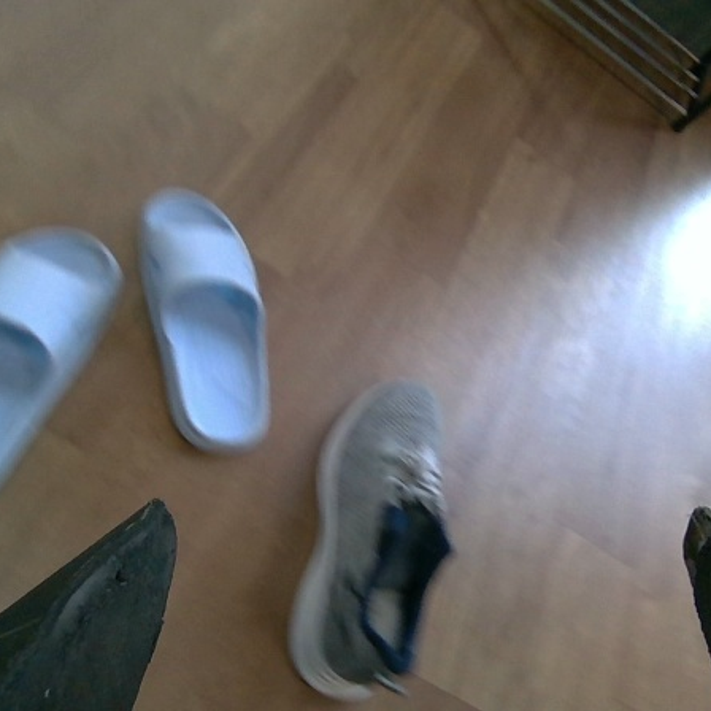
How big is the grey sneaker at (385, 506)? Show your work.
Real size ≈ 26.2 cm
Edge pixels: (350, 699), (408, 380)
Size in pixels = √((408 - 350)² + (699 - 380)²) = 324 px
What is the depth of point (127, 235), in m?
0.556
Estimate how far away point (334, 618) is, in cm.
47.3
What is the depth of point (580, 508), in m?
0.642
